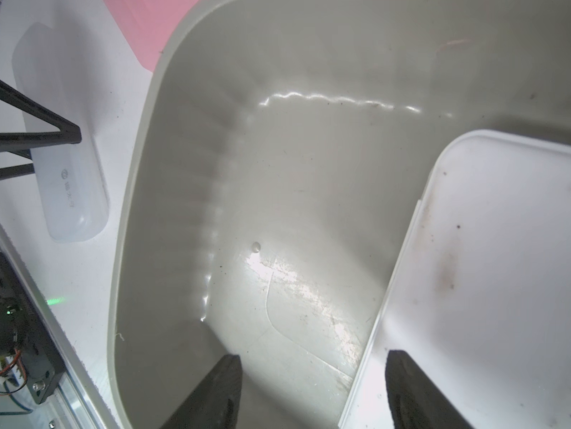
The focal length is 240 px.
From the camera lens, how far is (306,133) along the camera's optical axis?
6.09 inches

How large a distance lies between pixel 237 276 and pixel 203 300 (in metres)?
0.038

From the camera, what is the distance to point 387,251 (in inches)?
5.47

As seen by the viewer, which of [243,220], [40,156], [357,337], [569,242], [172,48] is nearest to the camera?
[569,242]

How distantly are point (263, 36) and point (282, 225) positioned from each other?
3.94 inches

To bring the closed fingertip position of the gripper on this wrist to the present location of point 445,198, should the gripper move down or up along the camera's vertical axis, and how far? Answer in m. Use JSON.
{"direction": "up", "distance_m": 0.060}

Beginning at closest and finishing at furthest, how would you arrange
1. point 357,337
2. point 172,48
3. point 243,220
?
point 172,48 < point 357,337 < point 243,220

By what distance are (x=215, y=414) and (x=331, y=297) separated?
96mm

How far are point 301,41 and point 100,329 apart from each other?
1.045 ft

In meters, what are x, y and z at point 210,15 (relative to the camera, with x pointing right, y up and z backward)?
(-0.036, 0.088, -0.119)

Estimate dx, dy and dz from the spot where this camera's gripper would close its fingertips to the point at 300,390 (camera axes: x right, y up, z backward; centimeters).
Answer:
(0.3, -6.2, -7.2)

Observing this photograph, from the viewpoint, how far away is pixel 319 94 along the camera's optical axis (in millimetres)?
149

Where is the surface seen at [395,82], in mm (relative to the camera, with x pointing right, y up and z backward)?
(55, 61, -119)

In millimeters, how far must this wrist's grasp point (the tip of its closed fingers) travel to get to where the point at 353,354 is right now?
74

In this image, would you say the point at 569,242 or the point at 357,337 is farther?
the point at 357,337

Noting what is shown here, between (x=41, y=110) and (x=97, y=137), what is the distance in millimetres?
47

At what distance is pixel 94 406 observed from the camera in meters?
0.276

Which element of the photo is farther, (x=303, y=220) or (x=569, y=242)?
(x=303, y=220)

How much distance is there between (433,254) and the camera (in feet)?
0.352

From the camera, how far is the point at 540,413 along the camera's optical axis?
0.090 meters

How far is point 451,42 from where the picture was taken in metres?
0.092

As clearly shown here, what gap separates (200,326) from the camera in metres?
0.194

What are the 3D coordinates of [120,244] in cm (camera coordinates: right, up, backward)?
(-10.3, -1.8, -15.3)

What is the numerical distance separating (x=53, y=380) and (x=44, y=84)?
327 millimetres

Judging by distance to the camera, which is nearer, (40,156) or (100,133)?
(100,133)

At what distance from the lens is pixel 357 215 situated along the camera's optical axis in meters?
0.144

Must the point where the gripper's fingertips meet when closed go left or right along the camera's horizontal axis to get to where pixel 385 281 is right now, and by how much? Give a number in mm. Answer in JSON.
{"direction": "right", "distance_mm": 52}
